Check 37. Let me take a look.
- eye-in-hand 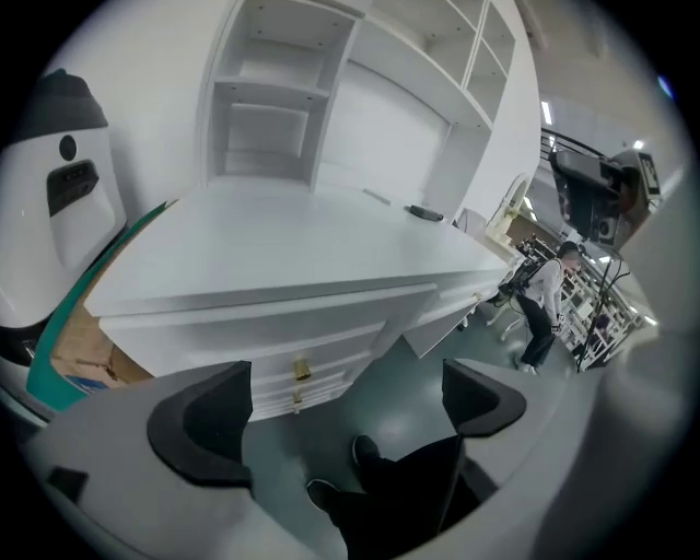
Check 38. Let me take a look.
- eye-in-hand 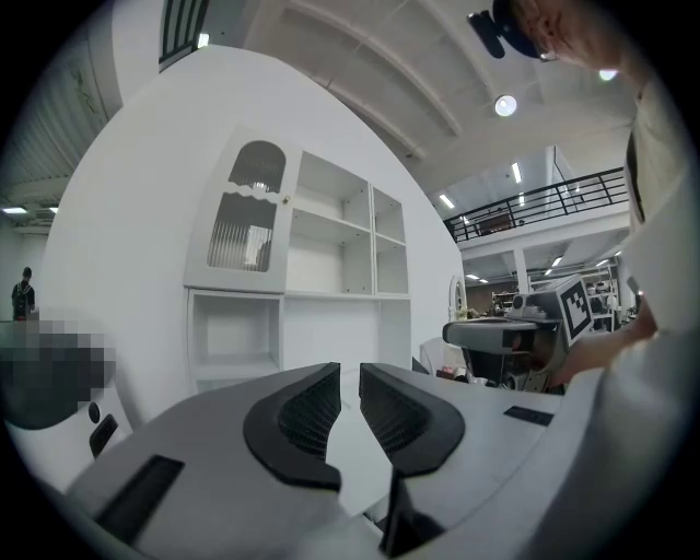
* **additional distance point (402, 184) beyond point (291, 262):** 0.779 m
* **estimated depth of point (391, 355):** 1.002 m
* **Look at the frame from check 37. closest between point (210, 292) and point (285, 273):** Point (210, 292)
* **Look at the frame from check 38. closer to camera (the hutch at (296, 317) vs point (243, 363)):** Point (243, 363)
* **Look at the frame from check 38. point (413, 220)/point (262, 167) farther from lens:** Point (413, 220)
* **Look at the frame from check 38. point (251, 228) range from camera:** 0.468 m
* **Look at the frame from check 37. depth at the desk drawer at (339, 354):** 0.237 m
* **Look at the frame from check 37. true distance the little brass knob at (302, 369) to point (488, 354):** 1.727 m
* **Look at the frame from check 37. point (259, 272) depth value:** 0.128 m
